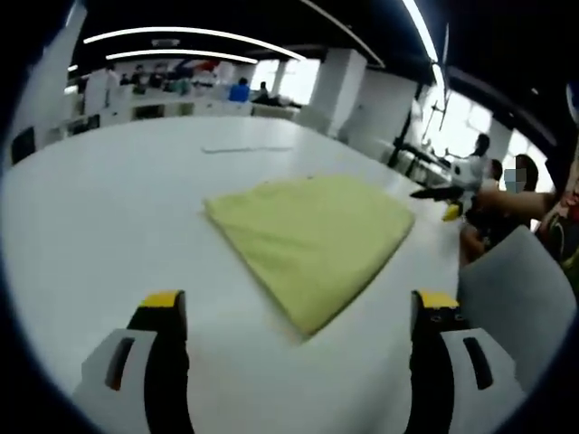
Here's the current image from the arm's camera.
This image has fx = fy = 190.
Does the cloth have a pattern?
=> No, the cloth looks plain, with no clear pattern on it.
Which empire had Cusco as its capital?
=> The Inca Empire
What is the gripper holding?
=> The gripper is open and isn't holding anything.
Point (368, 361) and the spot @ (312, 235): which of them is farther from the lens? Answer in JSON.
=> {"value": "spot @ (312, 235)"}
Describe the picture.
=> A wide-angle view from a gripper shows a yellow-green cloth lying on a white table in a large, bright room with people in the background.
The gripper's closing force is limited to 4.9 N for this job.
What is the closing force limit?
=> The closing force limit is 4.9 N.
Are the camera and point (338, 214) separated by more than 100 mm? Answer in JSON.
=> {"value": true}
What distance separates point (367, 333) from the camera in mm? Answer in JSON.
=> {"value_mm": 146}
